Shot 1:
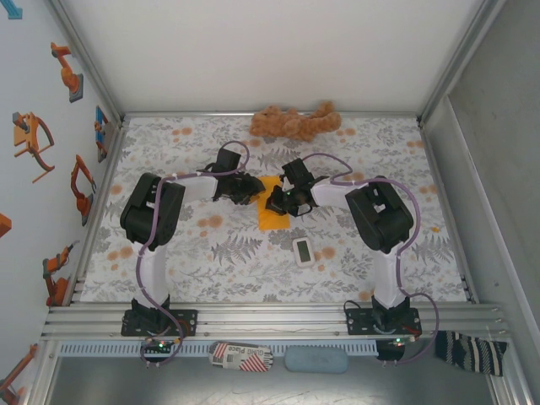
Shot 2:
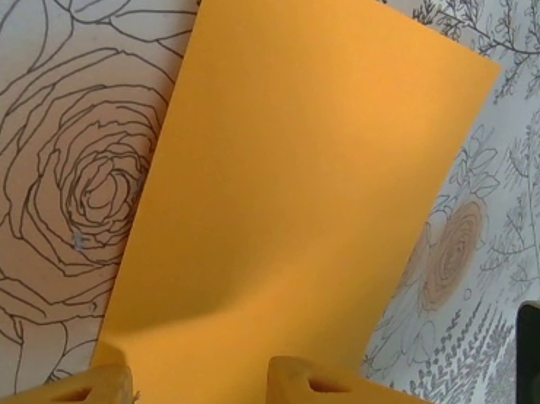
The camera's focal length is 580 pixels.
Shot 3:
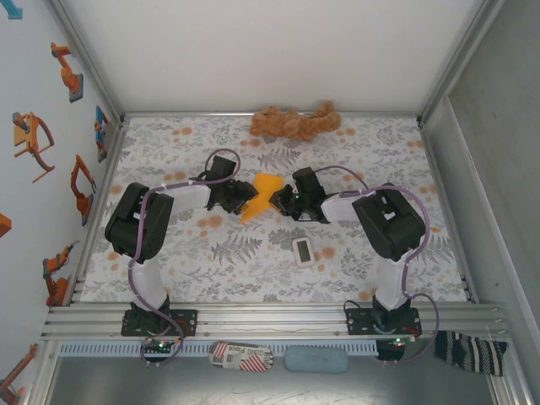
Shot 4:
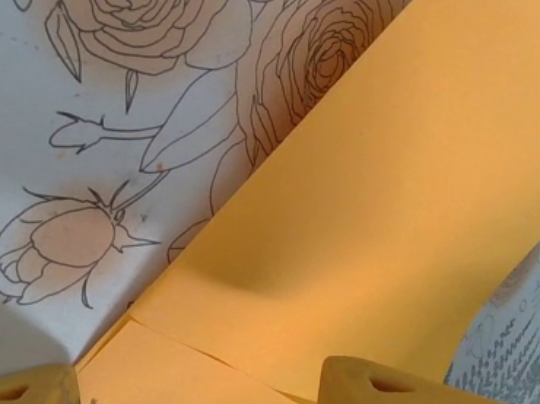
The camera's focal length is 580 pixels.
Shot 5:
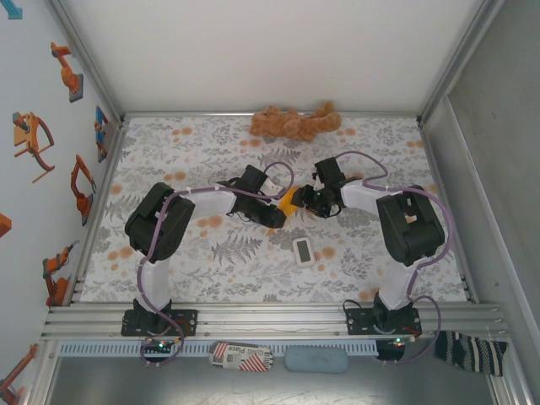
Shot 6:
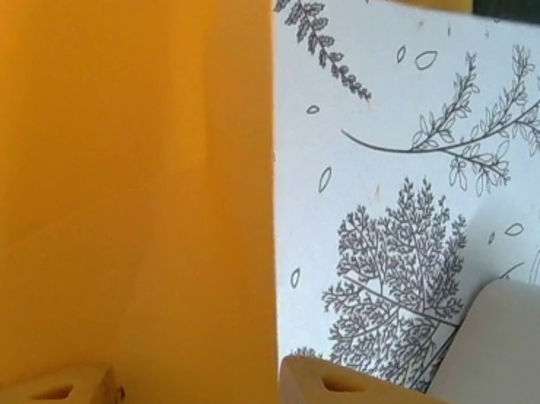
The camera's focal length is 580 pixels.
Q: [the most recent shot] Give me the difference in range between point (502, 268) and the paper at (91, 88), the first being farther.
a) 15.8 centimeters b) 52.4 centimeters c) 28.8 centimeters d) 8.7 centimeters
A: d)
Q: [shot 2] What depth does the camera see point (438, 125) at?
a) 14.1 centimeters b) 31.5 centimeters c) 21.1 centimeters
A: a)
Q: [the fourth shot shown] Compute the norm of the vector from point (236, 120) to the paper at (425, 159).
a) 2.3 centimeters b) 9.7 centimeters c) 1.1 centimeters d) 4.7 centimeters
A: d)
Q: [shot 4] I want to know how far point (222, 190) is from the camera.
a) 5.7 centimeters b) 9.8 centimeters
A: b)
